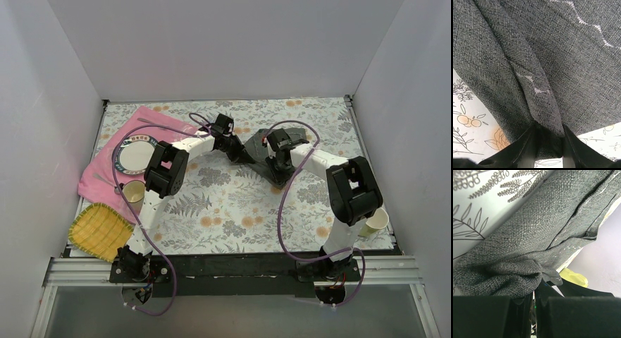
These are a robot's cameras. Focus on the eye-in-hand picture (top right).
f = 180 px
Which way must you shift to be aligned with the napkin at [586, 56]: left or right?

right

what is distance of the napkin at [586, 56] to the camera
I need it in centimeters.

12.0

